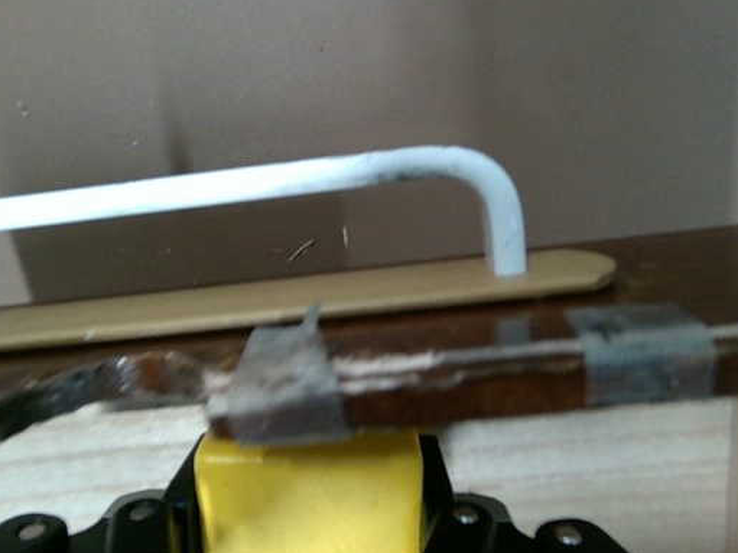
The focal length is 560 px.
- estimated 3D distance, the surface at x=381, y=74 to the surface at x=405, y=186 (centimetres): 5
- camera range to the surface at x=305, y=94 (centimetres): 26
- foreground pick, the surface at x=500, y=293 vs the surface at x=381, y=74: surface at x=500, y=293
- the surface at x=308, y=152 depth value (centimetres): 27
